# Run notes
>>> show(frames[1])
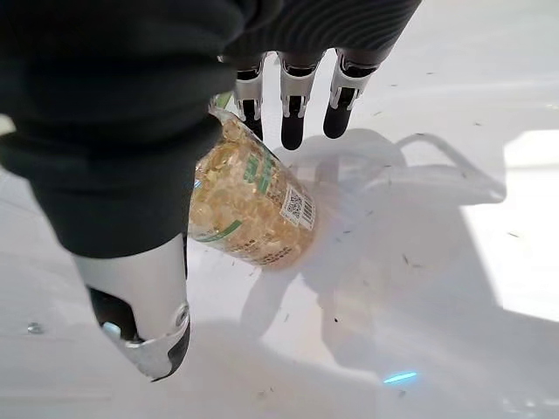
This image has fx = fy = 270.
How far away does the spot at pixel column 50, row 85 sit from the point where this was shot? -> approximately 4.2 cm
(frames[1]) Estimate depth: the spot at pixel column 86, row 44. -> approximately 4.0 cm
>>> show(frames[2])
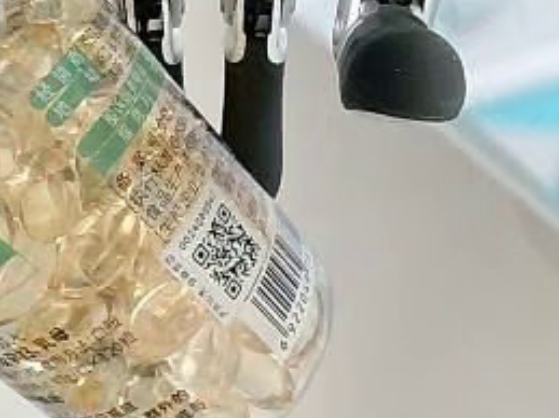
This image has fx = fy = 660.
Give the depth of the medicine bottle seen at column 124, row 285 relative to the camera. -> approximately 9.3 cm
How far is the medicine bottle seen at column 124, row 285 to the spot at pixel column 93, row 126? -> approximately 2.3 cm
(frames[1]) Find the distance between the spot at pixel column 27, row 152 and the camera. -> approximately 4.9 cm
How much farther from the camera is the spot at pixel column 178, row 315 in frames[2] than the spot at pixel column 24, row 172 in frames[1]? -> 4.6 cm
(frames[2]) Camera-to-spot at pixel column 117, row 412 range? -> approximately 9.8 cm
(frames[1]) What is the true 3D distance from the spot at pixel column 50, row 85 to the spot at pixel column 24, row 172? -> approximately 1.9 cm
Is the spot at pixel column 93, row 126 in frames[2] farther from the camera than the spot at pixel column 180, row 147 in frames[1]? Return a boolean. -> true
